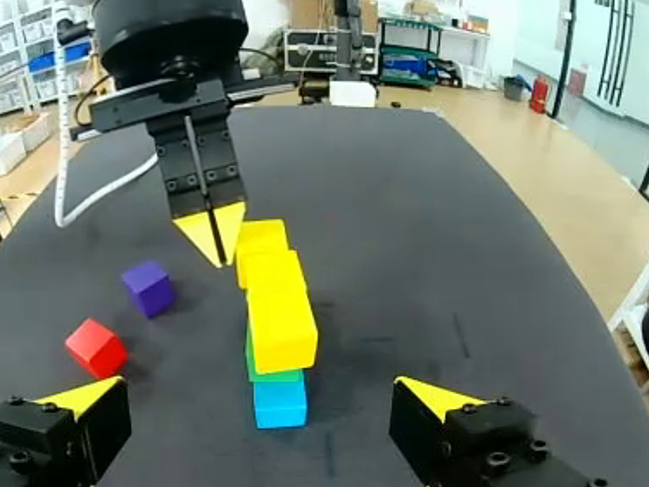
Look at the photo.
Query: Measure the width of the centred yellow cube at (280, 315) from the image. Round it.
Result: 3 cm
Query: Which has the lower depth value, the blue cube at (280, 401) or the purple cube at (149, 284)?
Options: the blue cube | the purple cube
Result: the blue cube
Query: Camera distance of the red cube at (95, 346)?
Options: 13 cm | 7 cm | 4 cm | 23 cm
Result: 23 cm
